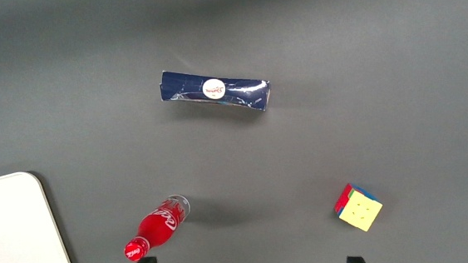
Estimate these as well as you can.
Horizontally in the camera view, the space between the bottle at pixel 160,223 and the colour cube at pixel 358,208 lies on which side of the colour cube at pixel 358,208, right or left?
left

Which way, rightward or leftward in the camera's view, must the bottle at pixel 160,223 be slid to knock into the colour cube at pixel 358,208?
rightward

